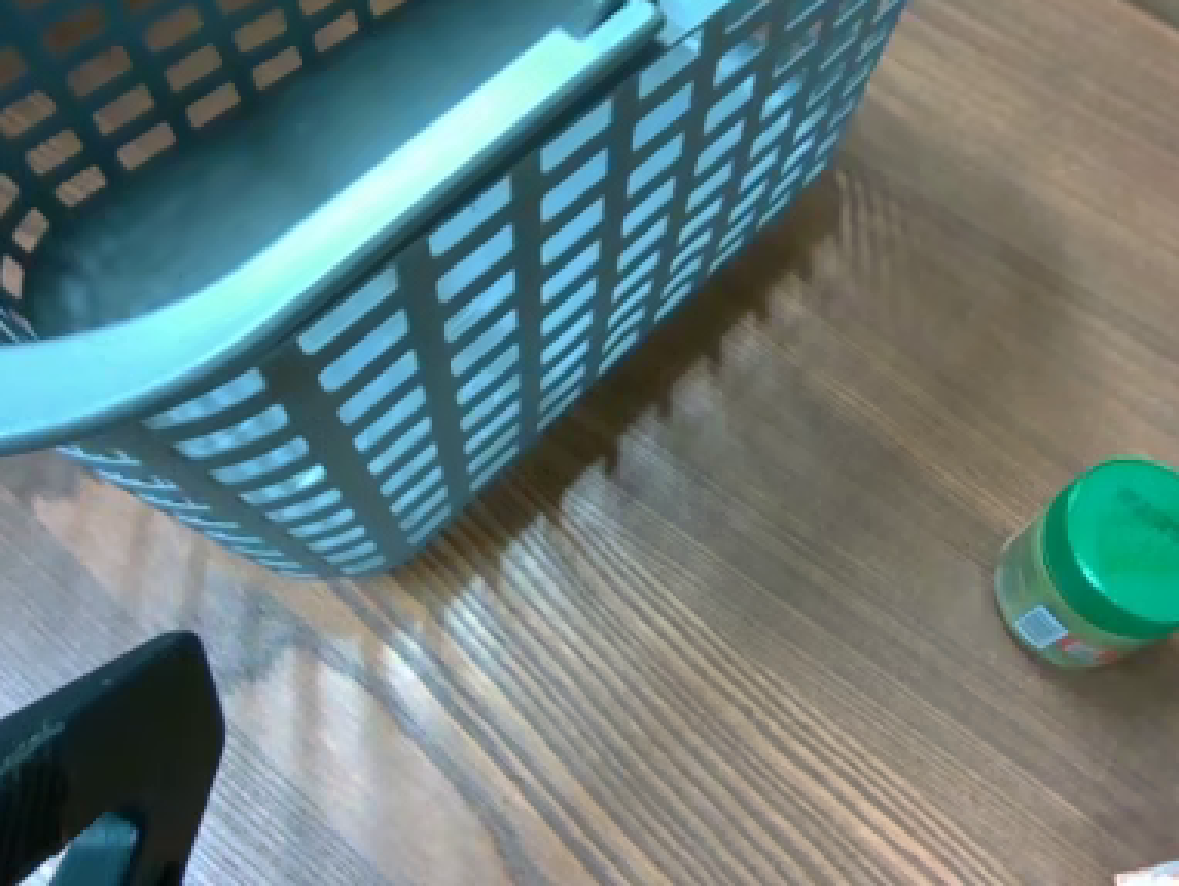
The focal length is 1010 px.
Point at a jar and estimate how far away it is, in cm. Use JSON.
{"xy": [1115, 563], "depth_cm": 37.3}
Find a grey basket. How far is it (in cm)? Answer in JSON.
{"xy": [285, 94], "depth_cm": 52.0}
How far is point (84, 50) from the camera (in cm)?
43.0
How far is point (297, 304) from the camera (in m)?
0.175
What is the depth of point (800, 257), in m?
0.532
